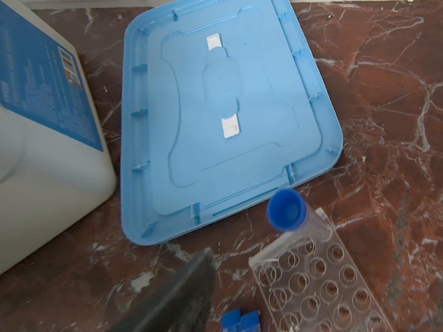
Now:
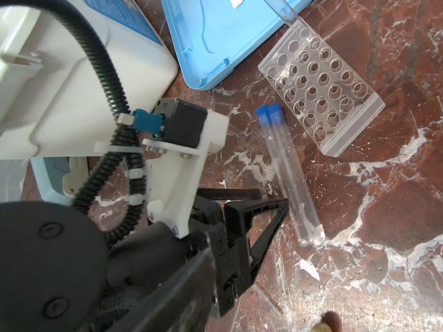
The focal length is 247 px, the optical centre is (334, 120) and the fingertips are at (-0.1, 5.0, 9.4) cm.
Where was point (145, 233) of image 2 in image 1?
out of view
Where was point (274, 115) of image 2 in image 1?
[248, 331]
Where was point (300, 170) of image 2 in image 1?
out of view
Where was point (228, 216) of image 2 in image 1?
out of view
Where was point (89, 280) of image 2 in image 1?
out of view
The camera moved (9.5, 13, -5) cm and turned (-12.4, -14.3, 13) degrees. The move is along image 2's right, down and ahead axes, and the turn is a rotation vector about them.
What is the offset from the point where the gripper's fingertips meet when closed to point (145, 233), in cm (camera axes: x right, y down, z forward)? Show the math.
Match in image 1: out of view, so can't triangulate
Depth ~ 17.4 cm
Right of the camera ~ -13.4 cm
Down from the camera ~ 7.4 cm
From the fingertips = (right, down, depth) - fingertips = (-13.4, 7.4, 17.4) - (-0.1, 5.0, 9.4) = (-13.3, 2.4, 8.0) cm
Is that point where the fingertips would close? no
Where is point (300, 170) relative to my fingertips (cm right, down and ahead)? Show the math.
Match in image 1: out of view, so can't triangulate
Depth ~ 28.5 cm
Right of the camera ~ -3.9 cm
Down from the camera ~ 5.4 cm
From the fingertips = (right, down, depth) - fingertips = (-3.9, 5.4, 28.5) - (-0.1, 5.0, 9.4) = (-3.8, 0.4, 19.1) cm
Is that point where the fingertips would close? no
